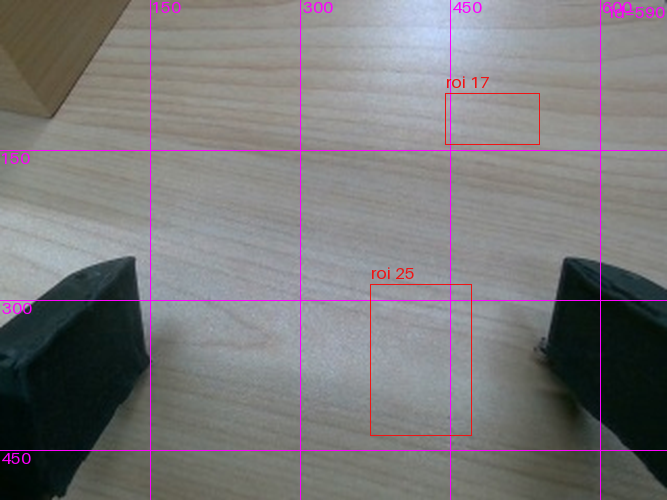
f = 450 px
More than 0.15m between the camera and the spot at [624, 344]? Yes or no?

No.

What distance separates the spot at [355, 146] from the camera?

Roughly 0.126m.

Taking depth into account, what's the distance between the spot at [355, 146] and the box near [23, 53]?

Just about 0.089m.

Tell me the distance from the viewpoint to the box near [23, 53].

Somewhere near 0.111m.

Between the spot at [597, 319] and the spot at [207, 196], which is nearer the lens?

The spot at [597, 319] is in front.

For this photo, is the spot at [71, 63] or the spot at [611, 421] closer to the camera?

The spot at [611, 421], I think.

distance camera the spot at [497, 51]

Depth: 0.147m.

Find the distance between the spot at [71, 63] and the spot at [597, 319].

It comes to 0.148m.

